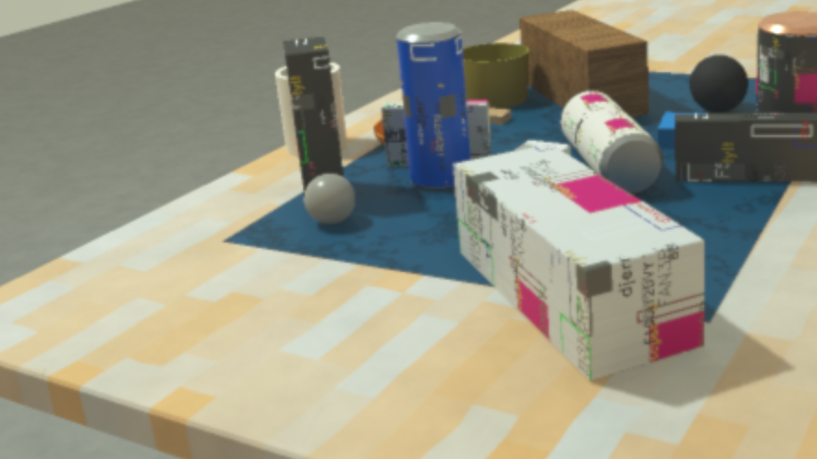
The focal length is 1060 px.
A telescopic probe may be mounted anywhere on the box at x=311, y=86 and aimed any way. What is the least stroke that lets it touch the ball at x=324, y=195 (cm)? 2
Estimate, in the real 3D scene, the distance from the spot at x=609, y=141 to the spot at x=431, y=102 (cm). 15
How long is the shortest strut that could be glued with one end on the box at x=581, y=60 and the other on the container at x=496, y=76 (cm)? 1
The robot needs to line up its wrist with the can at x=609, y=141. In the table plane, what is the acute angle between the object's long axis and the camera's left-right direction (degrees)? 83
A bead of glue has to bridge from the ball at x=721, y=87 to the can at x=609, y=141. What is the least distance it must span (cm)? 10
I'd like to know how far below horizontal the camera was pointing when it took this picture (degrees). 23
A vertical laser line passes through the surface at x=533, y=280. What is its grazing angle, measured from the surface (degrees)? 0
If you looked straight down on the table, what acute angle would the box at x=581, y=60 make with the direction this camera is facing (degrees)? 14
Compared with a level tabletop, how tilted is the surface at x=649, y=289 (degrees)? 90
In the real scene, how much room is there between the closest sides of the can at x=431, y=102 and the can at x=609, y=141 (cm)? 9
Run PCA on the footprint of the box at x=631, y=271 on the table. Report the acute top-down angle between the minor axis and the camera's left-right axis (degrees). 17
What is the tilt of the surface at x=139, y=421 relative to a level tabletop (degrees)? 90
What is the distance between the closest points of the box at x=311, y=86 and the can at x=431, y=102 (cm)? 6
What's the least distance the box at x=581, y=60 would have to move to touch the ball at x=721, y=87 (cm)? 4
